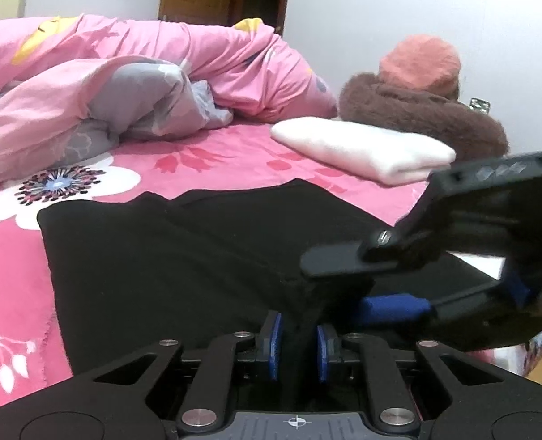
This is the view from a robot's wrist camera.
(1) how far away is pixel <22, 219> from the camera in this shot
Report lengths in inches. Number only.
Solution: 11.7
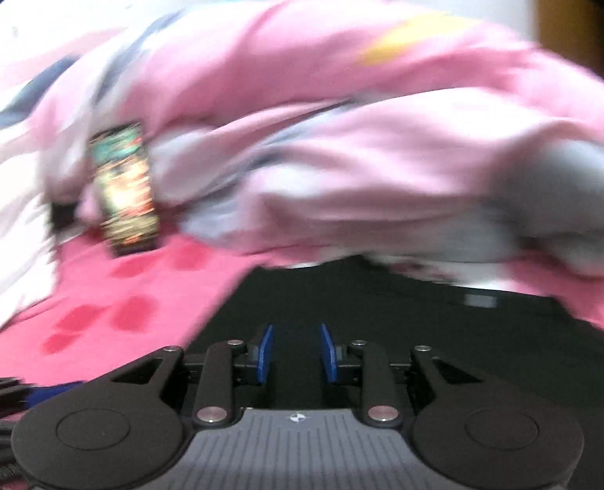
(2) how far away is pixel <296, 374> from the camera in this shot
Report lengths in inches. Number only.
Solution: 5.7
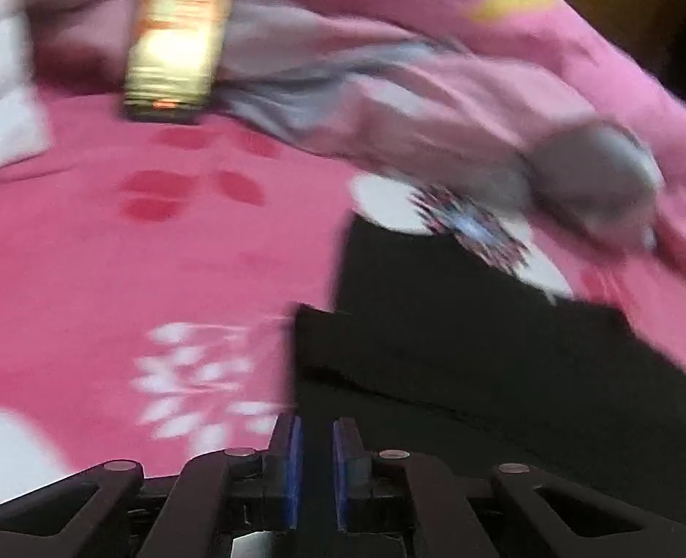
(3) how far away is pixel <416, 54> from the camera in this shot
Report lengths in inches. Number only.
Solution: 19.8
